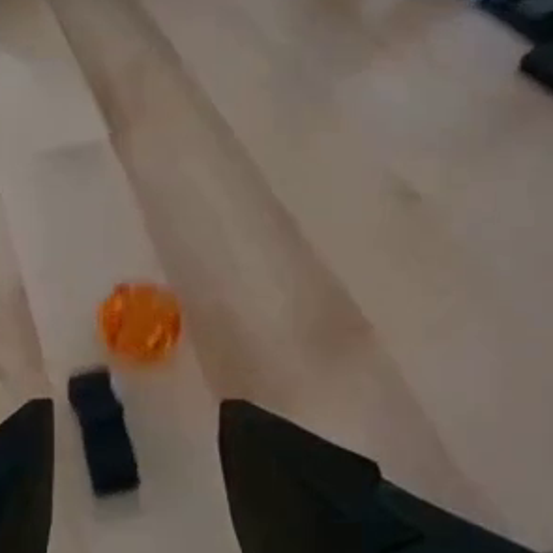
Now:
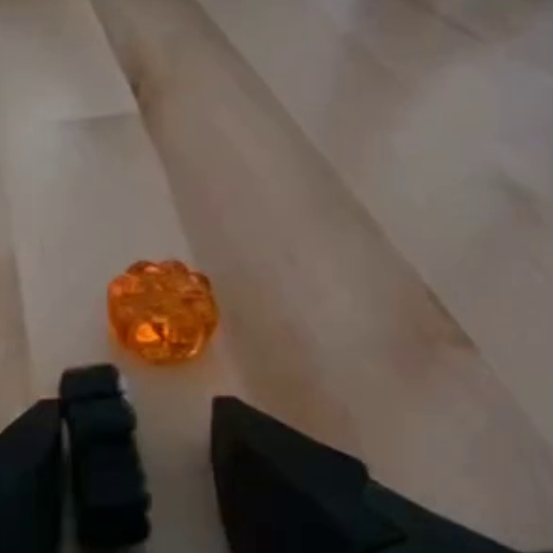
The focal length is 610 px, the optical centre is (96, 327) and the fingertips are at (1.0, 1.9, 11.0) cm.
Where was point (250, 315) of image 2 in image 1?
[206, 317]
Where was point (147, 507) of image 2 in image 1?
[136, 467]
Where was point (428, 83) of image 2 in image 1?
[348, 93]
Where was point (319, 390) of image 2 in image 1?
[260, 375]
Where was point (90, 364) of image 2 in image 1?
[89, 368]
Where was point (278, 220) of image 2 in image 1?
[226, 232]
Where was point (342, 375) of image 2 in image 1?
[276, 362]
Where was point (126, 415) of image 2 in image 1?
[117, 405]
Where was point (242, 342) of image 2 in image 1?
[201, 339]
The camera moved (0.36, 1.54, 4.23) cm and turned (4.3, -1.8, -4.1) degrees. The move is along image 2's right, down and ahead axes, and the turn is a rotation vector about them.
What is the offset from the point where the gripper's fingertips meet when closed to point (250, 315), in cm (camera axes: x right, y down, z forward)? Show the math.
Same point in image 1: (206, 317)
Lens distortion: small
With the camera's turn undone = (206, 317) rotated by (-4.3, 1.8, 4.1) degrees = (225, 372)
Parallax in y = 372 - 315 = 57 px
Pixels from centre = 372 - 327 = 45 px
Depth = (focal length * move down - pixels from centre * move ahead) / parallax = (610 * 1.54 - 45 * 4.23) / 57 = (939.4 - 190.35) / 57 = 749.05 / 57 = 13.1 cm
Right of the camera = (x - centre x) * depth / focal length = (250 - 96) * 13.1 / 610 = 3.3 cm
Down from the camera = (y - centre y) * depth / focal length = (315 - 327) * 13.1 / 610 = -0.3 cm
From the fingertips = (right, down, depth) - fingertips = (3.3, -0.3, 13.1) - (1.0, 1.9, 11.0) = (2.3, -2.2, 2.1) cm
Would the fingertips close on that exact spot? no
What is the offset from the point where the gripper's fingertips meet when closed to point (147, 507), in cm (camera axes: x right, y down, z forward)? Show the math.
Same point in image 1: (136, 467)
Lens distortion: small, but the parallax is too slight for a reliable depth
Estimated depth: about 9.8 cm
Right of the camera = (x - centre x) * depth / focal length = (147 - 96) * 9.8 / 610 = 0.8 cm
Down from the camera = (y - centre y) * depth / focal length = (507 - 327) * 9.8 / 610 = 2.9 cm
From the fingertips = (right, down, depth) - fingertips = (0.8, 2.9, 9.8) - (1.0, 1.9, 11.0) = (-0.2, 1.0, -1.2) cm
Would the fingertips close on that exact spot? yes
